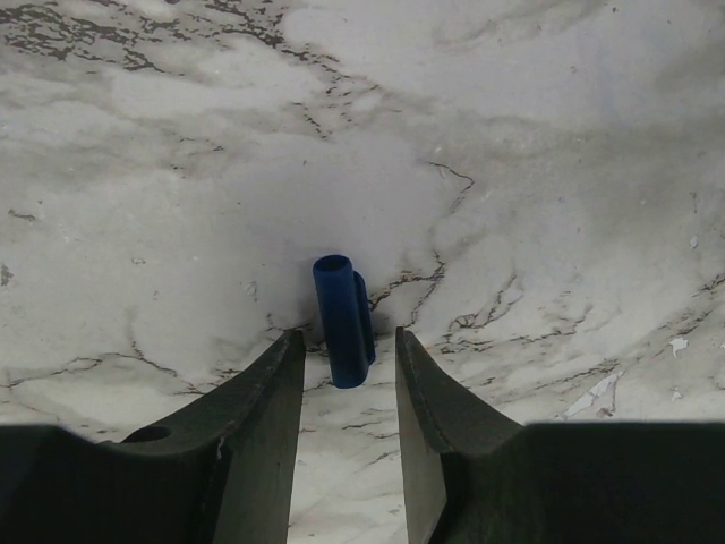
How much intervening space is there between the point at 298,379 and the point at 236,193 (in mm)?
50

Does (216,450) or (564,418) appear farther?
(564,418)

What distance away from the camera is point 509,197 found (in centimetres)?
13.7

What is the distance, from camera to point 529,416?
18.4 centimetres

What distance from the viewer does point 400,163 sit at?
12.9 centimetres

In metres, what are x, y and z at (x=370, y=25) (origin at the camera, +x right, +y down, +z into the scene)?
(0.002, -0.056, 0.112)

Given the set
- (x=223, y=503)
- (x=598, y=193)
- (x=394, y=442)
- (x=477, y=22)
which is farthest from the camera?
(x=394, y=442)

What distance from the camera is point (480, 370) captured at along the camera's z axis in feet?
0.554

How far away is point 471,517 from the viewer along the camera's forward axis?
0.167ft

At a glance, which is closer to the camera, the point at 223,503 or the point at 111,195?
the point at 223,503

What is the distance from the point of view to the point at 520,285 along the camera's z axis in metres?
0.153

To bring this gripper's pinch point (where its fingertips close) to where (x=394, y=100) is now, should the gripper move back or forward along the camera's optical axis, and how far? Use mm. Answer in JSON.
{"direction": "back", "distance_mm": 29}

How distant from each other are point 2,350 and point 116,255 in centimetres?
4.8

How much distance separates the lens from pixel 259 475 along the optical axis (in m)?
0.082

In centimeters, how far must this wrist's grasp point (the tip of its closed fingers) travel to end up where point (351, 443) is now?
5.2

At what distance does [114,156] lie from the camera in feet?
0.392

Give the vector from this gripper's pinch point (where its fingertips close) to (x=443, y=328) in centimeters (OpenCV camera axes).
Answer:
(3.0, -0.3, 0.9)

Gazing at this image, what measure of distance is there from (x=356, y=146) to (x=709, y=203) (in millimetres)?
110

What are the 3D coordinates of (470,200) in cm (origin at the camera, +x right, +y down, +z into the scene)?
(3.0, -2.0, 13.6)

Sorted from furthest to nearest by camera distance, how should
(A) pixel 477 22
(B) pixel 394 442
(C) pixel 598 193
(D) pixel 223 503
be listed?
(B) pixel 394 442
(C) pixel 598 193
(A) pixel 477 22
(D) pixel 223 503

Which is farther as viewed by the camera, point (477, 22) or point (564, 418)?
point (564, 418)

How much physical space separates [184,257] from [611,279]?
131mm

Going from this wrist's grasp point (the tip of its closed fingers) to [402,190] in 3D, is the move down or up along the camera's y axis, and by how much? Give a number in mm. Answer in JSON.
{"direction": "up", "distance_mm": 42}

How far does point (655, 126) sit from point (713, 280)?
0.211 ft

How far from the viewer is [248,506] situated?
73 millimetres

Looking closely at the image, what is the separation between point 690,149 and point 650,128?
1.5cm

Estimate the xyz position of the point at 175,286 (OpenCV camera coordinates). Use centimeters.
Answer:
(-5.3, 0.4, 13.9)
